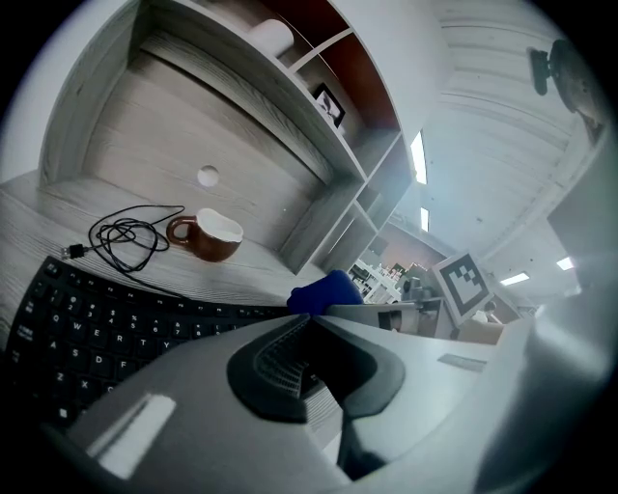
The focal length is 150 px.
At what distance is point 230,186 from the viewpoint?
32.3cm

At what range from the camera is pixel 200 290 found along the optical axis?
17.0cm

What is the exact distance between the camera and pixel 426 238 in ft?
14.072

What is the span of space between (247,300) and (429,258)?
584.1 cm

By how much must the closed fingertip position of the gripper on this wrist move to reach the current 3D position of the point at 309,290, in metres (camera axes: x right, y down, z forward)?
(-0.006, 0.009, 0.081)

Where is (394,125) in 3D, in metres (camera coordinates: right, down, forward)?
(0.261, -0.364, 0.327)

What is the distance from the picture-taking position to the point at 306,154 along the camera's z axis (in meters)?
0.360

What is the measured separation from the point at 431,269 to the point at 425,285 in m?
0.035

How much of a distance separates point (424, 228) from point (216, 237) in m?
4.873

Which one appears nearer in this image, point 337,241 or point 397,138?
point 397,138

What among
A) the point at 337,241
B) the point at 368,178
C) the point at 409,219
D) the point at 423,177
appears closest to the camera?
the point at 368,178

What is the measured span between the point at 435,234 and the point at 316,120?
18.476 ft

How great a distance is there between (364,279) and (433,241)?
10.700 ft

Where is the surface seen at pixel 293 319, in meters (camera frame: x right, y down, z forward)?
(-0.011, 0.054, 0.098)

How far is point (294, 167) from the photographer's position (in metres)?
0.381

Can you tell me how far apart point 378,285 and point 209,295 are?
2689 millimetres

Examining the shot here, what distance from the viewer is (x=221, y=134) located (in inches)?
9.70

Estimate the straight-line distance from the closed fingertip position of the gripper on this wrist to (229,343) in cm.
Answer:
6.8

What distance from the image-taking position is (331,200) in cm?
42.8

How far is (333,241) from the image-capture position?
0.661 m

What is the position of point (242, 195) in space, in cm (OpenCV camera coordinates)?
(-17.2, -13.2, 35.2)

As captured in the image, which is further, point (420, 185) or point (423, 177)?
point (420, 185)

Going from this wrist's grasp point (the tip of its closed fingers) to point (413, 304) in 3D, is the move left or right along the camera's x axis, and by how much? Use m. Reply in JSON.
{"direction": "right", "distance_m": 0.100}

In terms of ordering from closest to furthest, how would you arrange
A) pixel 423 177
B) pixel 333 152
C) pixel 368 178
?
pixel 333 152, pixel 368 178, pixel 423 177

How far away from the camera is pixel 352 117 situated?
1.212 feet

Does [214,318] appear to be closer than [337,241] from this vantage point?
Yes

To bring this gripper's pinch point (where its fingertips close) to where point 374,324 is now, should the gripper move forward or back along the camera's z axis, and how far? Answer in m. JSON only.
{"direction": "forward", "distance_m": 0.022}
